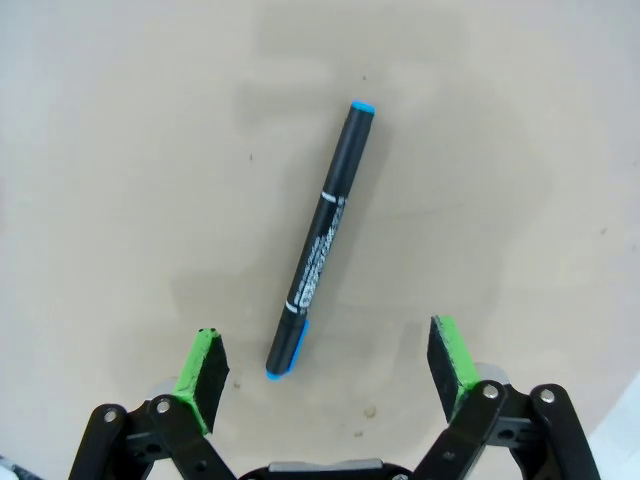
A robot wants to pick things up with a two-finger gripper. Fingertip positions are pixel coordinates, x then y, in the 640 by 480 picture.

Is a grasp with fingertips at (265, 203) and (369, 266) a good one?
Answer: Yes

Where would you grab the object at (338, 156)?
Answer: [[273, 251], [347, 271]]

